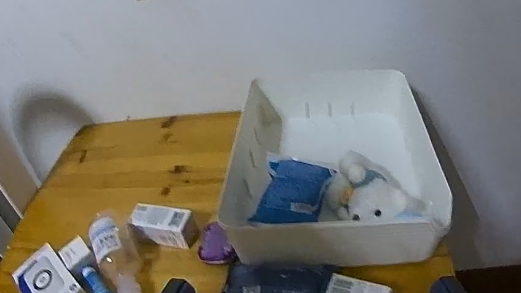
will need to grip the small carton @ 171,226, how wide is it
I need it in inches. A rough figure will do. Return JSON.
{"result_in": 2}

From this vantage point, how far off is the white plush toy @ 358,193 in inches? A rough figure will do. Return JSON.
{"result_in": 17}

